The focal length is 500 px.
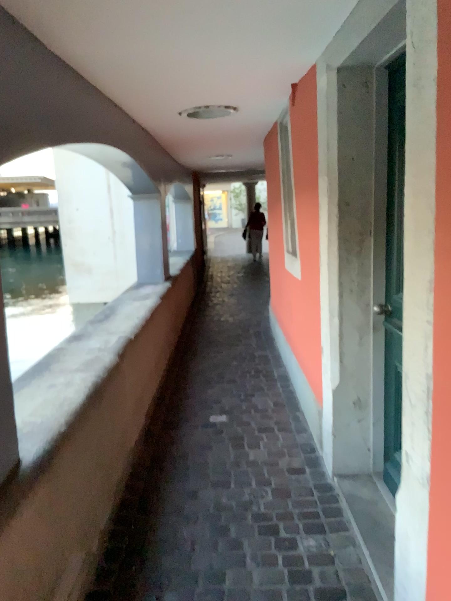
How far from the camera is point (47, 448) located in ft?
5.16

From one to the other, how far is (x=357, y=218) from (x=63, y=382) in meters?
1.46

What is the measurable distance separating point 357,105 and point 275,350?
8.81 feet

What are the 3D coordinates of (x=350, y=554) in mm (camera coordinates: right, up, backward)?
(484, -1005, -1938)

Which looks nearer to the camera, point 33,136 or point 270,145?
point 33,136

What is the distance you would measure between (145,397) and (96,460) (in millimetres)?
1020

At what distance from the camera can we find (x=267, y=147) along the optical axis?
4699mm

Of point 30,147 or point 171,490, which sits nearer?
point 30,147

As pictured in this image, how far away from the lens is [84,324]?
3.18 m

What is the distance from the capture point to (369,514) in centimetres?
213

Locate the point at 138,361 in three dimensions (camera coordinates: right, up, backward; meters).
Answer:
(-0.52, -0.41, -3.02)

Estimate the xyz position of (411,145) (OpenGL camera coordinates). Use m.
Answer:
(0.47, 0.37, -1.25)

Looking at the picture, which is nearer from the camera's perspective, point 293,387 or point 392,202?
point 392,202

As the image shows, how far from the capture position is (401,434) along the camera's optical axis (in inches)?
55.1

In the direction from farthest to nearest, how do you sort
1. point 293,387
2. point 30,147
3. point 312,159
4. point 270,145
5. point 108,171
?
1. point 270,145
2. point 108,171
3. point 293,387
4. point 312,159
5. point 30,147

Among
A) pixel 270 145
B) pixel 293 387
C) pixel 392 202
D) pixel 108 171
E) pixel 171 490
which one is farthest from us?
pixel 270 145

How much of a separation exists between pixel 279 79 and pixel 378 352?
4.91 ft

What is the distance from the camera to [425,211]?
1227mm

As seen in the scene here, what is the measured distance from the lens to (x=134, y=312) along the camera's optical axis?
3504 millimetres

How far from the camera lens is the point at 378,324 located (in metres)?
2.36

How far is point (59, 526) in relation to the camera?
1.61 m

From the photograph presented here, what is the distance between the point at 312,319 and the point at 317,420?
58 centimetres

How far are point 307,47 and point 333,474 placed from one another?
194 cm
